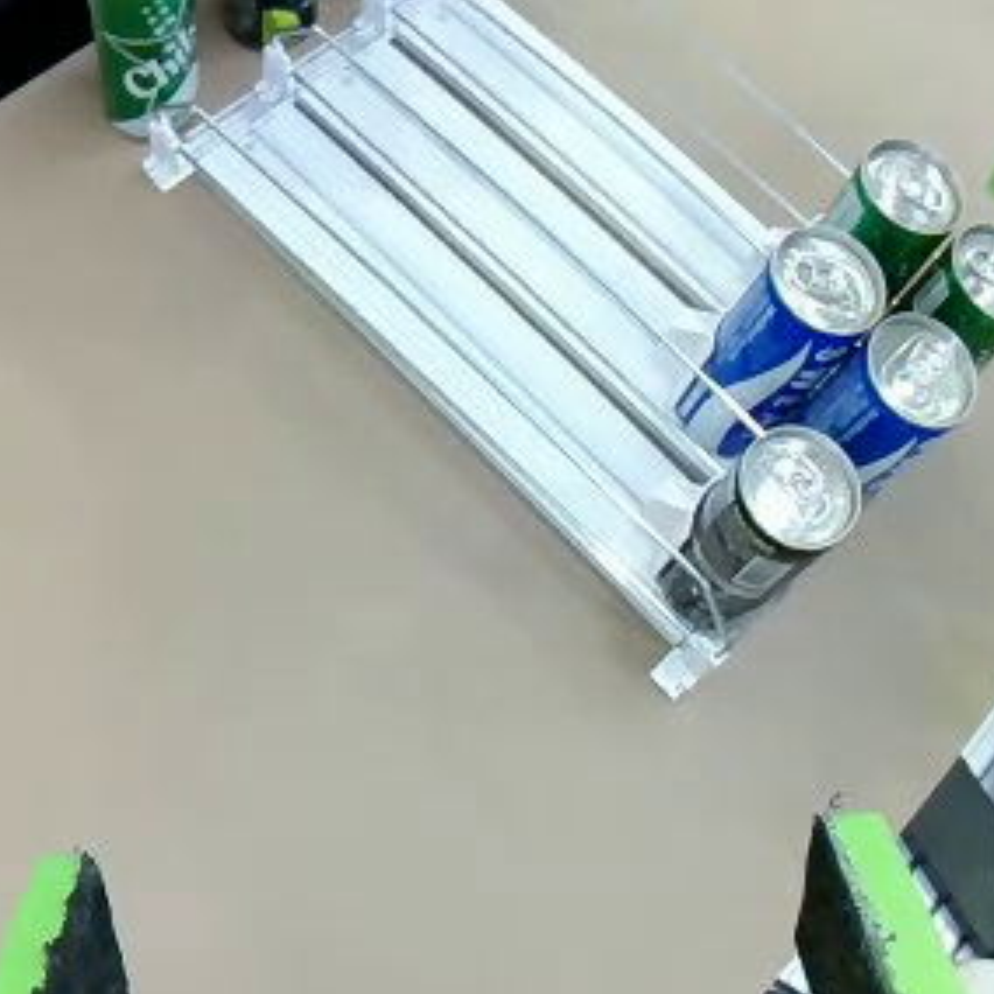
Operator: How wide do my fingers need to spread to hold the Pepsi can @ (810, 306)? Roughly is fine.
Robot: 5 cm
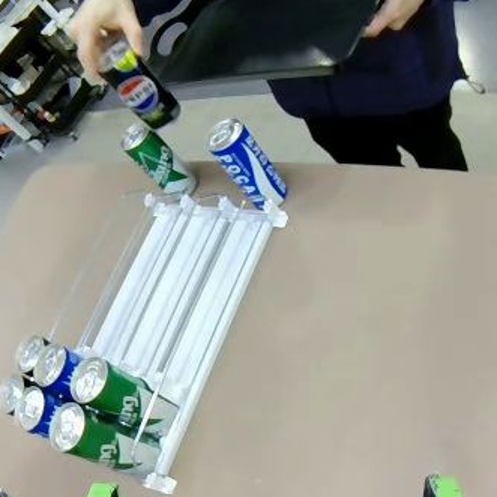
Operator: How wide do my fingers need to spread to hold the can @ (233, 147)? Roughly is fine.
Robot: 5 cm
